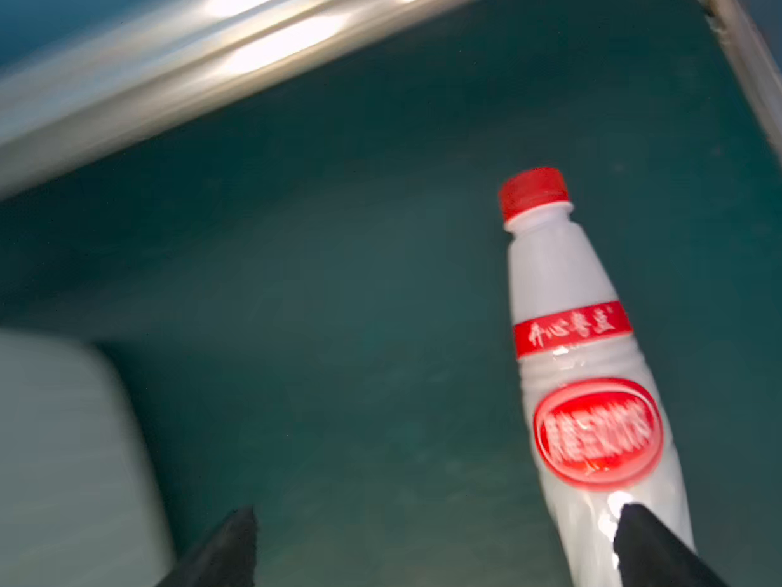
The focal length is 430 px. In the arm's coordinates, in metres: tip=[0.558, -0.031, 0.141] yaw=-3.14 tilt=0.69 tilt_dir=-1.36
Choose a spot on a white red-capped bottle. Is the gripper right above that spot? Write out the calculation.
White red-capped bottle: at (588, 397)
Where the gripper would land: (463, 449)
Offset right in the image ≈ 0.052 m
Offset up in the image ≈ 0.025 m
Image right, in the arm's axes = (cos(yaw), sin(yaw)) = (cos(-3.14), sin(-3.14)) = (-1.000, -0.002)
Image up, in the arm's axes = (-sin(yaw), cos(yaw)) = (0.002, -1.000)
Move = offset right * image right + offset up * image up = 0.052 * (-1.000, -0.002) + 0.025 * (0.002, -1.000) = (-0.052, -0.025) m
Target = tip + move = (0.558, -0.031) + (-0.052, -0.025) = (0.506, -0.056) m
Distance to move = sqrt((-0.052)^2 + (-0.025)^2) = 0.058 m
Lined up (within 0.02 m)? 0.058 >= 0.02, so no
